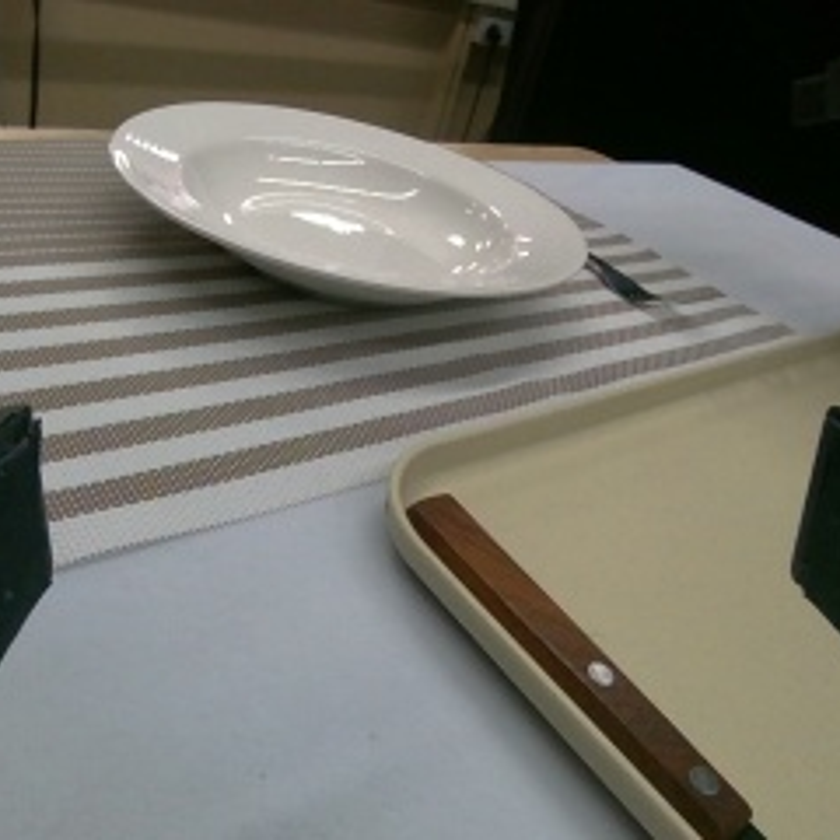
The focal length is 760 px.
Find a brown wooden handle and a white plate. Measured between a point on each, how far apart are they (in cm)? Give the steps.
Brown wooden handle: at (481, 565), depth ≈ 18.7 cm
White plate: at (351, 208), depth ≈ 39.4 cm
Gap in the image plane ≈ 14.8 cm
Depth gap = 39.4 − 18.7 = 20.7 cm
Straight-line distance = √(gap in the image plane² + depth gap²) = √(14.8² + 20.7²) = 25.4 cm
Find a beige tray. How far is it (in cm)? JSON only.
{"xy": [635, 488], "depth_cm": 25.0}
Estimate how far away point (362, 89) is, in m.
1.844
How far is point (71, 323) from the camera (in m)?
0.261
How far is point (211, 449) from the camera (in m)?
0.222
